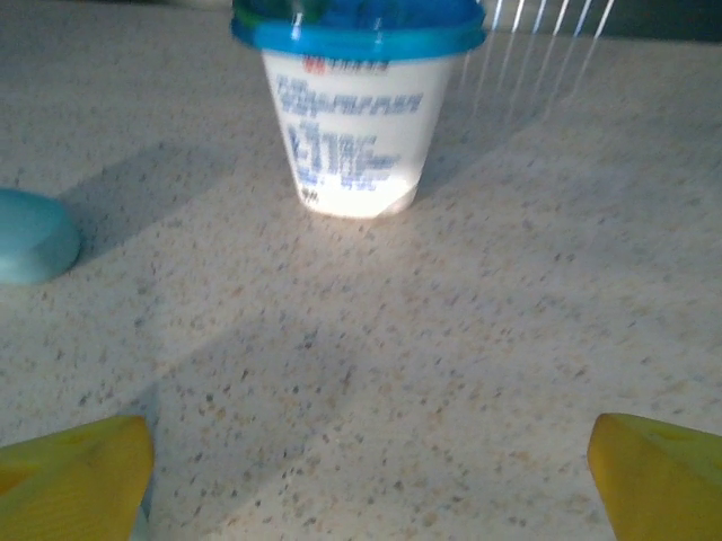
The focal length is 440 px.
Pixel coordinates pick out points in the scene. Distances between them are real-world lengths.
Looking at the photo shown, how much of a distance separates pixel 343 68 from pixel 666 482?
151 millimetres

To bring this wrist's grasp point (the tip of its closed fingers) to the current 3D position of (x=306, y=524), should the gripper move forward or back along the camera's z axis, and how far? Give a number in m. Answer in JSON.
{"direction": "forward", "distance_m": 0.049}

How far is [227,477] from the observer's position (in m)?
0.151

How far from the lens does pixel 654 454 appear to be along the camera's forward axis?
0.242 ft

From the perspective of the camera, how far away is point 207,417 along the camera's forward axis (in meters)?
0.164

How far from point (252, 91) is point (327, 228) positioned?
15.2cm

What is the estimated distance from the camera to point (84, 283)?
0.203 m

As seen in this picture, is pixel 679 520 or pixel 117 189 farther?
pixel 117 189

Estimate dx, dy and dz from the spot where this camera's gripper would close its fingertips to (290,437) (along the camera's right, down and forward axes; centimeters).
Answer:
(-2.8, 2.5, 6.7)

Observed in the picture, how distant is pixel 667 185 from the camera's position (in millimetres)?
260

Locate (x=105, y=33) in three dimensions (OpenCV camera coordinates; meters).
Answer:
(-0.221, -0.208, 0.376)

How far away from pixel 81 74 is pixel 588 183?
1.194 feet

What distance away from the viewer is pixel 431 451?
15.8cm

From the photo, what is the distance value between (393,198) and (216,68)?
212 millimetres

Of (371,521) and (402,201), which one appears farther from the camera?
(402,201)

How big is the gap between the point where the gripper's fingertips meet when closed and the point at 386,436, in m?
0.073

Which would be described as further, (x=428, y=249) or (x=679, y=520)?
(x=428, y=249)

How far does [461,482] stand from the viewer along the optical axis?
151mm

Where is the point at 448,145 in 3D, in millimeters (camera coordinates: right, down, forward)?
(54, -82, 279)

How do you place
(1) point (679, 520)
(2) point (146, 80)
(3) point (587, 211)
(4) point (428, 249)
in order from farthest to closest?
1. (2) point (146, 80)
2. (3) point (587, 211)
3. (4) point (428, 249)
4. (1) point (679, 520)

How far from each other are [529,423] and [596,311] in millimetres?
67

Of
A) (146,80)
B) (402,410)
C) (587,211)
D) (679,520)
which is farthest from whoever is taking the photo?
(146,80)

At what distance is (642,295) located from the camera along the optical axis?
0.674ft

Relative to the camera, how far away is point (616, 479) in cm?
8.4

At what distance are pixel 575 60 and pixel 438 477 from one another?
0.362 metres

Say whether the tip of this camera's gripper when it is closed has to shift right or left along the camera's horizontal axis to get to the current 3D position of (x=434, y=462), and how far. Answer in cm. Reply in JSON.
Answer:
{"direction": "right", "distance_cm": 2.4}

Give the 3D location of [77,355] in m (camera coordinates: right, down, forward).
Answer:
(-0.117, 0.033, 0.179)
